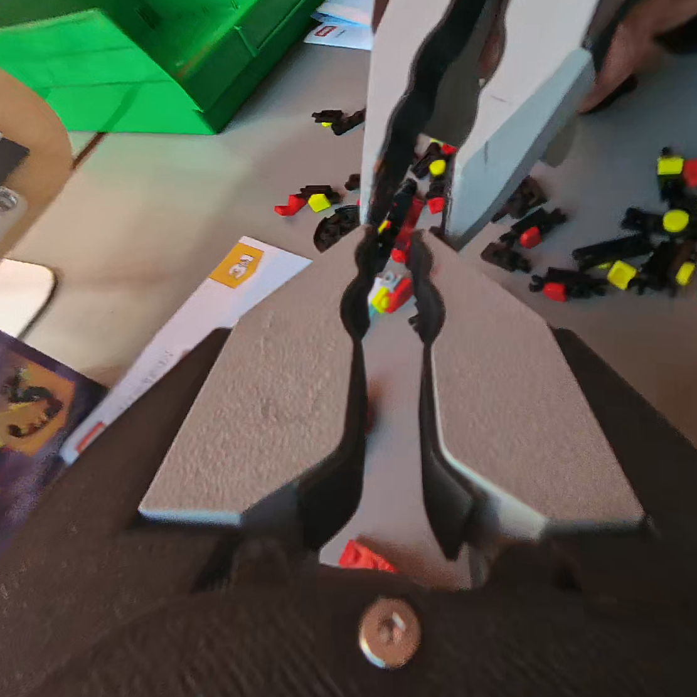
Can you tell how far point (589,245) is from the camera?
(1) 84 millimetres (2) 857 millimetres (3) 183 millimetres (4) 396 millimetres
(3)
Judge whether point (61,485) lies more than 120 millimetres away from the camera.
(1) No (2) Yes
(1)
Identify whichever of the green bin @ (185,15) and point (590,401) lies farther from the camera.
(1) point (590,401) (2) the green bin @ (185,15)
(2)
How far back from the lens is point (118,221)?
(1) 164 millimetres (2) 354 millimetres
(2)
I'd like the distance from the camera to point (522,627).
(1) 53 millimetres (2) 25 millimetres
(1)
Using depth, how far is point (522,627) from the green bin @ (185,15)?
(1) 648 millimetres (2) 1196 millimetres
(1)
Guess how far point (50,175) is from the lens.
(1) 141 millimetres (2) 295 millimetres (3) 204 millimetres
(2)
